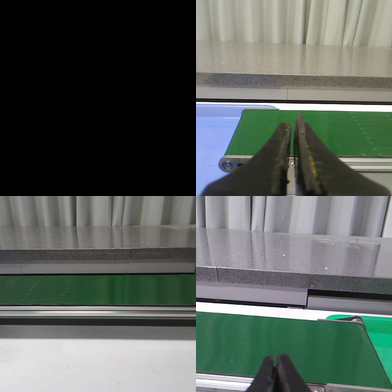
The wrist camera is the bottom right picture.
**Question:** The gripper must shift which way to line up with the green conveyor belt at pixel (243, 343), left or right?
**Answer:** left

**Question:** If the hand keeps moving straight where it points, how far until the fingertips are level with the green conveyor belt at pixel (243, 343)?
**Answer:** 18.5 centimeters

